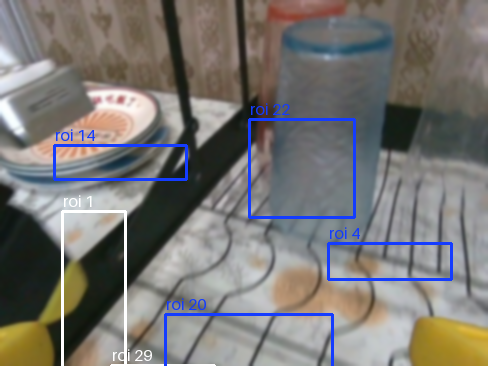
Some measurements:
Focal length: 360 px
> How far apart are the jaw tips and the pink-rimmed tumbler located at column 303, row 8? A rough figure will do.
Around 0.26 m
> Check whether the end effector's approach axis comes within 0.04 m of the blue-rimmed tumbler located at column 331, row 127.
No
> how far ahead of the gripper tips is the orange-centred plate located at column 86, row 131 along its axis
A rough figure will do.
Around 0.38 m
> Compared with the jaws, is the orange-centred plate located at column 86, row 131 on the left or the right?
Left
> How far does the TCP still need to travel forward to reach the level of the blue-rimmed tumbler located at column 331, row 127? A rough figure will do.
Around 0.16 m
